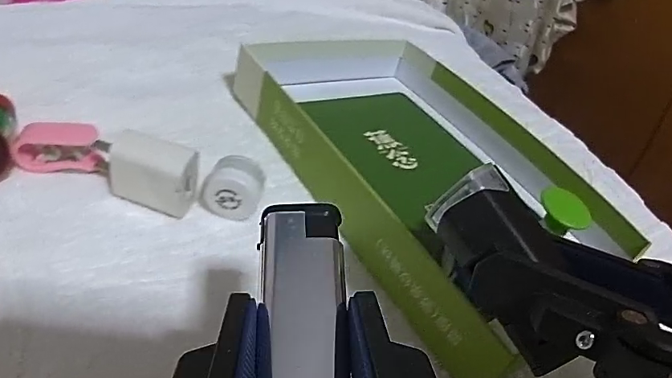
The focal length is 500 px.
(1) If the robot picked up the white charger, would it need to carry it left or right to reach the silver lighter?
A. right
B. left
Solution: A
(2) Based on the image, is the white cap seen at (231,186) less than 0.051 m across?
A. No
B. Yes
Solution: B
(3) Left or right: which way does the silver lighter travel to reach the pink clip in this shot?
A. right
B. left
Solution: B
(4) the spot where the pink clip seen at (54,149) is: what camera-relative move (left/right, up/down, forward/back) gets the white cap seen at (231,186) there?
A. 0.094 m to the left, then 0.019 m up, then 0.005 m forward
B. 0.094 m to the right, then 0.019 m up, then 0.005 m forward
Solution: A
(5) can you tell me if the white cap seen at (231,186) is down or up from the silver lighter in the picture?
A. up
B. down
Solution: A
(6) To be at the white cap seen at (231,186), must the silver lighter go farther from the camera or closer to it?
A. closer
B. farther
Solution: B
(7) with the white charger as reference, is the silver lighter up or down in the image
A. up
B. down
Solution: B
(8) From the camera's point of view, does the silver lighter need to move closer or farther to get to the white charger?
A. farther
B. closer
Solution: A
